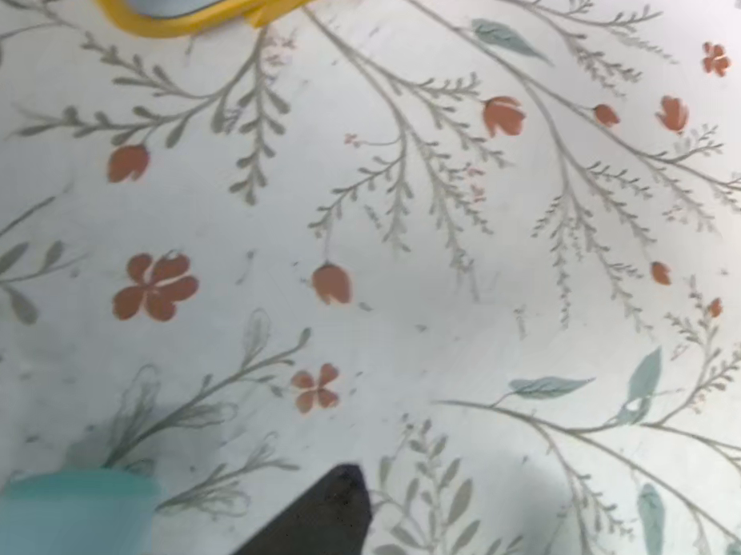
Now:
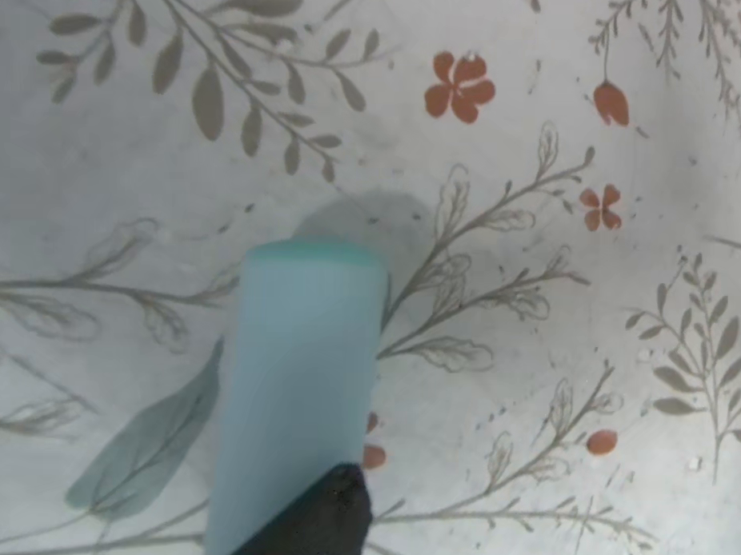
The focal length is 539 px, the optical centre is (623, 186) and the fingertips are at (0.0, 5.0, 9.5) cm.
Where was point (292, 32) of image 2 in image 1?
out of view
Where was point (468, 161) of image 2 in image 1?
[160, 360]
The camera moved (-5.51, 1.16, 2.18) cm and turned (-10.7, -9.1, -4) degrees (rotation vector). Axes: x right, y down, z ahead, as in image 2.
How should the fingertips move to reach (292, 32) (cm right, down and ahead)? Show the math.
Same point in image 1: out of view, so can't triangulate
Estimated depth ≈ 12.0 cm
Right of the camera ≈ -7.4 cm
Down from the camera ≈ -3.2 cm
Offset = (right, down, depth) - fingertips = (-7.4, -3.2, 12.0) - (0.0, 5.0, 9.5) = (-7.4, -8.2, 2.5) cm
Between the fingers? no
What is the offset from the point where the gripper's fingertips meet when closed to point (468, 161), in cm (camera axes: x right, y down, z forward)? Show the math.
Same point in image 1: (160, 360)
Lens distortion: small
Without the rotation = (160, 360) rotated by (10.7, 9.1, 4) degrees = (298, 216)
Shift in x = 298 - 468 = -170 px
Pixels from centre = 298 - 623 = -325 px
Depth = (focal length * move right - pixels from centre * move ahead) / shift = (539 * (-5.51) - (-325) * 2.18) / (-170) = (-2969.89 - (-708.5)) / (-170) = -2261.39 / (-170) = 13.3 cm
Right of the camera = (x - centre x) * depth / focal length = (468 - 623) * 13.3 / 539 = -3.8 cm
Down from the camera = (y - centre y) * depth / focal length = (161 - 186) * 13.3 / 539 = -0.6 cm
Offset = (right, down, depth) - fingertips = (-3.8, -0.6, 13.3) - (0.0, 5.0, 9.5) = (-3.8, -5.6, 3.8) cm
Between the fingers? no
